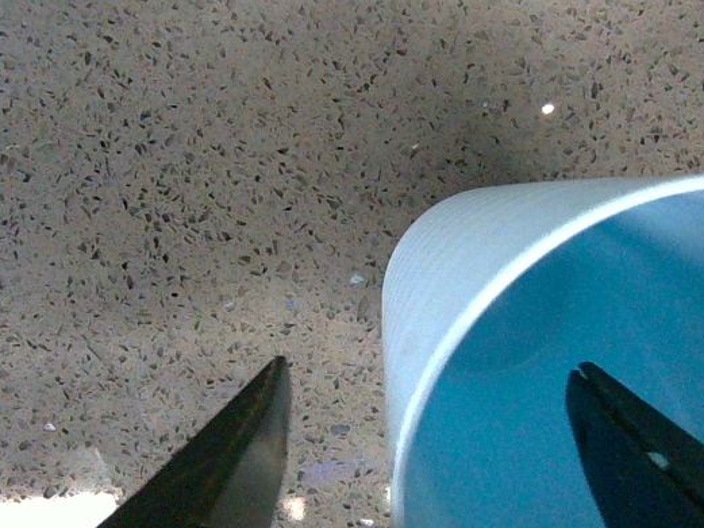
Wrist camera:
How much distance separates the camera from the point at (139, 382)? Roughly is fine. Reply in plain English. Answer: The picture puts the point at (139, 382) at a depth of 151 mm.
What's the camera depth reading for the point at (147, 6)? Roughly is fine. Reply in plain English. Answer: The camera is separated from the point at (147, 6) by 143 mm.
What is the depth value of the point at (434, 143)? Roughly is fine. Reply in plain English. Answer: The camera is separated from the point at (434, 143) by 148 mm.
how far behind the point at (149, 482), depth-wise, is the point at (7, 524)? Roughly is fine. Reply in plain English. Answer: The range offset of the point at (7, 524) beyond the point at (149, 482) is 84 mm.
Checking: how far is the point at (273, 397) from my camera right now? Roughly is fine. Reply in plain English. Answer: The picture puts the point at (273, 397) at a depth of 88 mm.
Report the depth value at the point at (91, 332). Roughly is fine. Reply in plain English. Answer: The camera's distance to the point at (91, 332) comes out to 150 mm.
